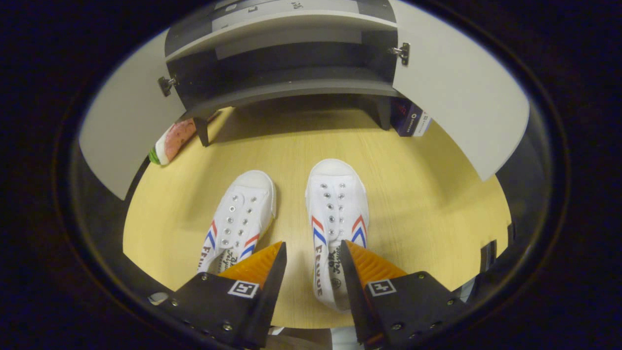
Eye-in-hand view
What distance separates point column 306, row 281 from the camera?
Options: 0.096 m | 0.160 m
0.160 m
distance from camera to the wooden floor seen at column 415, row 196?
Options: 0.468 m | 0.225 m
0.225 m
Depth to point column 414, row 108, please.
Options: 0.180 m | 0.262 m
0.262 m
So how far away from us is point column 290, row 208 in this picture?
Options: 0.408 m | 0.228 m
0.228 m
Give me the depth of point column 448, row 191.
Options: 0.222 m | 0.056 m | 0.028 m | 0.111 m
0.222 m
Need depth of point column 281, row 69 from the camera.
Options: 0.547 m | 0.379 m
0.379 m
